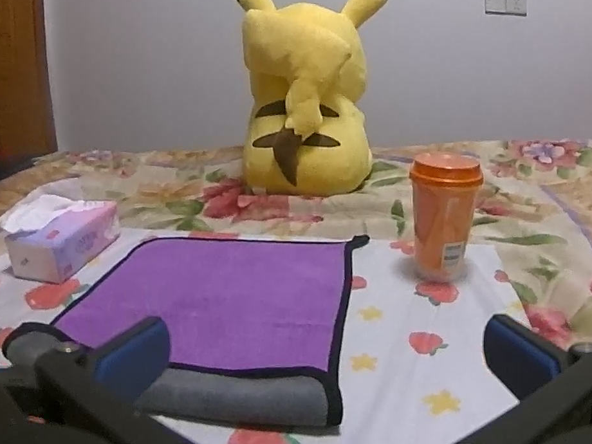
In terms of distance from the viewer, the Pikachu plush at pixel [307, 144] is, compared with the orange cup at pixel [446, 182], farther.
Horizontal move in the image needed to bring the orange cup at pixel [446, 182] to the Pikachu plush at pixel [307, 144]: left.
